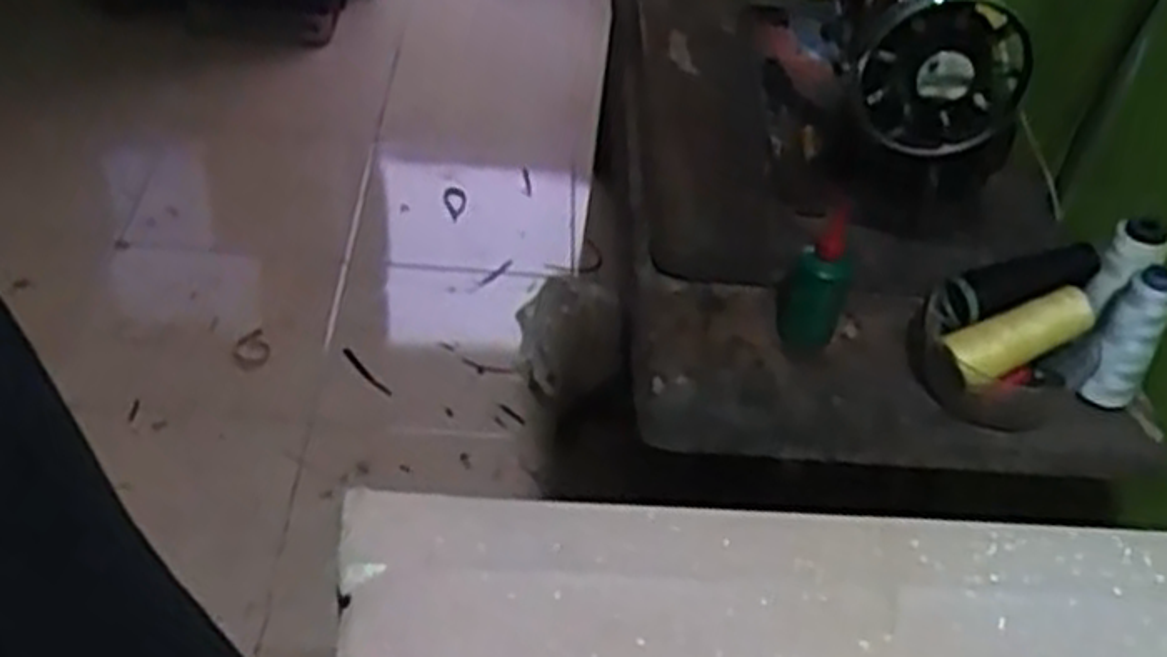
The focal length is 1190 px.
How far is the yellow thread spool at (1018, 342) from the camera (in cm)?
86.1
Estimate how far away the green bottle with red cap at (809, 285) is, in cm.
88.8
